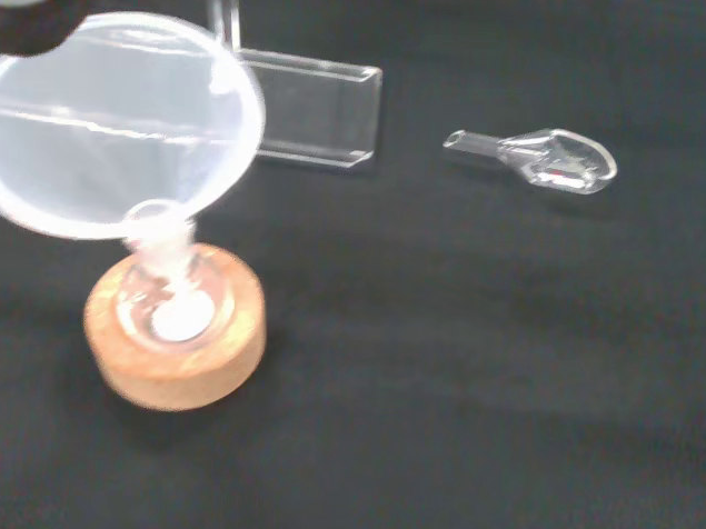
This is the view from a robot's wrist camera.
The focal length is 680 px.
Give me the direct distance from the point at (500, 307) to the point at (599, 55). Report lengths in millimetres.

277 millimeters

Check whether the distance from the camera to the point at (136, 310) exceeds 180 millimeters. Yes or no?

yes

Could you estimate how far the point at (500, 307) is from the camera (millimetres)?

Its depth is about 372 millimeters.

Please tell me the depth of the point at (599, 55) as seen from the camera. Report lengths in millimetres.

The depth is 540 millimeters.

